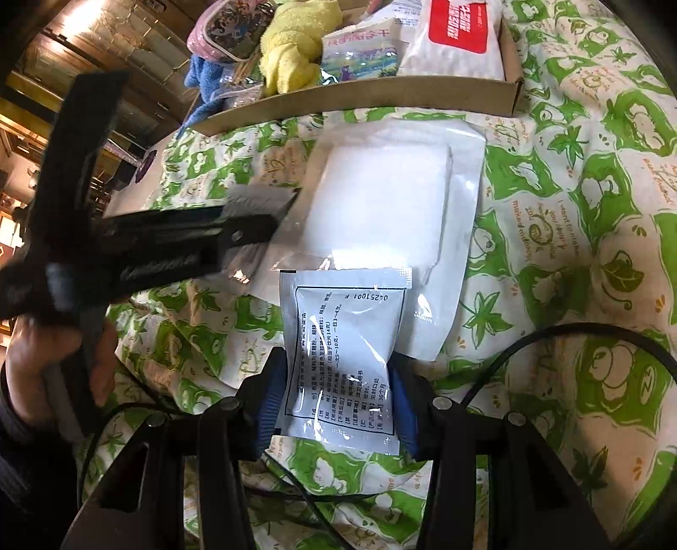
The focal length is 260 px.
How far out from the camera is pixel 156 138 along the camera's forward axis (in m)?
1.59

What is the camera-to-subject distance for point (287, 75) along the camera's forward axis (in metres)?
0.14

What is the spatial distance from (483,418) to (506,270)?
0.229 ft

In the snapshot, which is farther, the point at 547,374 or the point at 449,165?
the point at 449,165

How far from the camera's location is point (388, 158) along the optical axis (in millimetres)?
131

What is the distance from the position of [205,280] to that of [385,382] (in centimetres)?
14.0

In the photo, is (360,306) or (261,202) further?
(261,202)

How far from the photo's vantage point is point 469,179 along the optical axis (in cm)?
11.3

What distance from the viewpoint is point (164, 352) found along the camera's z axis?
16.4 centimetres

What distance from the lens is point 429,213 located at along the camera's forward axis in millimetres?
118

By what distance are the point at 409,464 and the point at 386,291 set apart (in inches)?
3.40

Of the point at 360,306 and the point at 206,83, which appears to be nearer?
the point at 360,306

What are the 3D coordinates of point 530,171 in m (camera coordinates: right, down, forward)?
(0.105, -0.062, 0.101)

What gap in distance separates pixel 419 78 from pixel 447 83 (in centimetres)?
1.7

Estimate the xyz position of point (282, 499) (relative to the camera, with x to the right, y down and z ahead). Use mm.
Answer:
(-34, 137, 123)

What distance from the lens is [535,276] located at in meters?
0.09

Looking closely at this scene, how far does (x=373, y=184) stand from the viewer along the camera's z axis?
5.18 inches
